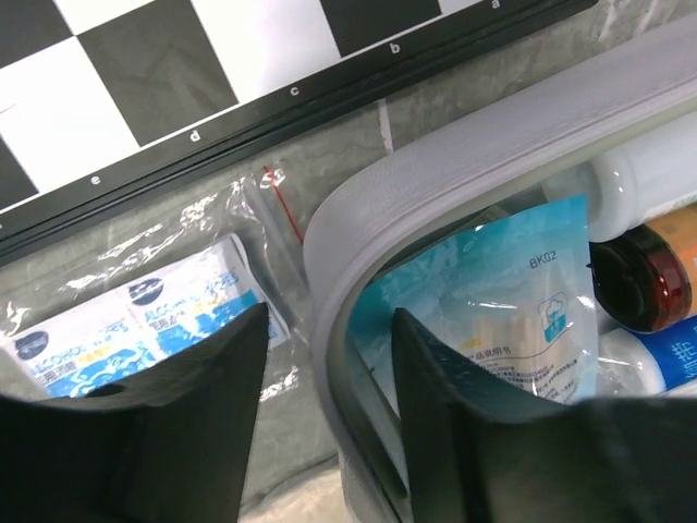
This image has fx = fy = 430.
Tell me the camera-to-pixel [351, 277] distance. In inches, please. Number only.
3.5
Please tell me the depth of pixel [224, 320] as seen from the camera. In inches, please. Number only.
6.9
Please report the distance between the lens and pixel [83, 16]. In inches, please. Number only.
4.9
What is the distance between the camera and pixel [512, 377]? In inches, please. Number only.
6.4
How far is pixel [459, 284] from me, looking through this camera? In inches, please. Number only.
5.9
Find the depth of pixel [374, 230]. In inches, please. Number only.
3.6
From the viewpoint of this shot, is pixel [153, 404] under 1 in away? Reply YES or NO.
NO
